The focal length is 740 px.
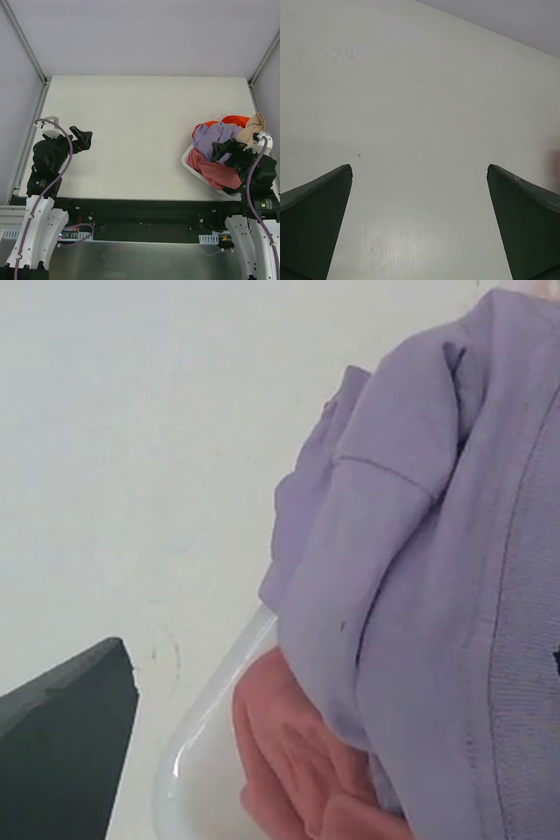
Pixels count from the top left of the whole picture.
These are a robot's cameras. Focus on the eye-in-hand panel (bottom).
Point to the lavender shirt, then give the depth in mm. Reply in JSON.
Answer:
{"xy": [503, 572], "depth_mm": 185}

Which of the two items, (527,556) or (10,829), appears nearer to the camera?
(10,829)

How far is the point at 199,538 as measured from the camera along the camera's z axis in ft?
1.636

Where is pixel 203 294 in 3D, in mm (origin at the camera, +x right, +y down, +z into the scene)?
(-63, -221, 621)

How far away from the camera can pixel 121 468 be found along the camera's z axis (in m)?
0.562

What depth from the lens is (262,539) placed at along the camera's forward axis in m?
0.475

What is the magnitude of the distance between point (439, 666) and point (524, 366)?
91mm

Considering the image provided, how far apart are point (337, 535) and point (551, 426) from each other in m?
0.067

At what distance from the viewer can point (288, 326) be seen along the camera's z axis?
56.2cm

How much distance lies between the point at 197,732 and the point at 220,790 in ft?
0.079

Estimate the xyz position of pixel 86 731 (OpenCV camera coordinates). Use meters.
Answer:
(-0.032, 0.028, 0.125)

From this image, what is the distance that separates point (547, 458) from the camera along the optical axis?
193mm

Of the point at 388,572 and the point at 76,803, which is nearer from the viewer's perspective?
the point at 76,803

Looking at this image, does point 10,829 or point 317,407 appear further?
point 317,407

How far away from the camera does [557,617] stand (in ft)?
0.582

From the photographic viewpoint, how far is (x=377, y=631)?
20.1 cm

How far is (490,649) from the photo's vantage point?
179 millimetres

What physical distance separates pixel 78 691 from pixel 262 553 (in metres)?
0.350
